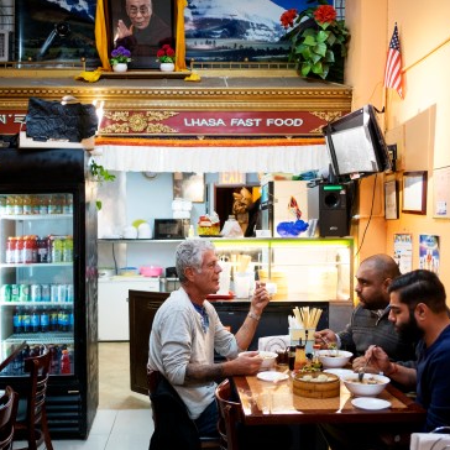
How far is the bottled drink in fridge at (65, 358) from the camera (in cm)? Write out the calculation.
Opposite edges: (65, 346), (65, 374)
Real span ≈ 26.4 cm
Span in pixels = 374 − 346 = 28 px
Focal length ≈ 600 px
Distance = focal length × real span ÷ span in pixels = 600 × 26.4 ÷ 28 = 565.7 cm
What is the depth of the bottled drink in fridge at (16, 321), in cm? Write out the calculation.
Opposite edges: (17, 309), (17, 333)
Real span ≈ 23.6 cm
Span in pixels = 333 − 309 = 24 px
Distance = focal length × real span ÷ span in pixels = 600 × 23.6 ÷ 24 = 590.0 cm
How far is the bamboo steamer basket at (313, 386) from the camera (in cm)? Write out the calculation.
Opposite edges: (291, 384), (340, 384)
Real span ≈ 24.8 cm
Span in pixels = 340 − 291 = 49 px
Distance = focal length × real span ÷ span in pixels = 600 × 24.8 ÷ 49 = 303.7 cm
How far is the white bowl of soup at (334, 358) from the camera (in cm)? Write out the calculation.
Opposite edges: (315, 355), (352, 354)
Real span ≈ 21.8 cm
Span in pixels = √((352 − 315)² + (355 − 354)²) = 37 px
Distance = focal length × real span ÷ span in pixels = 600 × 21.8 ÷ 37 = 353.5 cm
